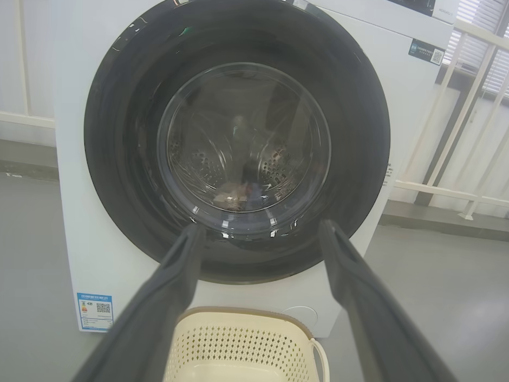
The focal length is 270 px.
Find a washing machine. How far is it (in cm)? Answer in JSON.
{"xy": [241, 96], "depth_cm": 42.5}
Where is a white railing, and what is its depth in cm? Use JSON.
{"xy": [477, 195], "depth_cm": 175.7}
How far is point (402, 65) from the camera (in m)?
0.43
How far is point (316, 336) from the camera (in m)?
0.69
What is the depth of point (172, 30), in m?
0.34
